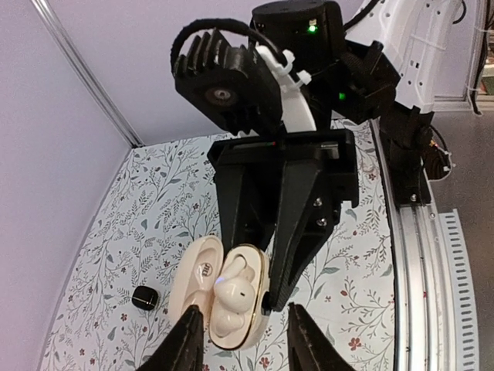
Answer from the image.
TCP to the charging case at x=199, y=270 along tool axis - 2.9 cm.
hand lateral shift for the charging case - 2.2 cm to the left.
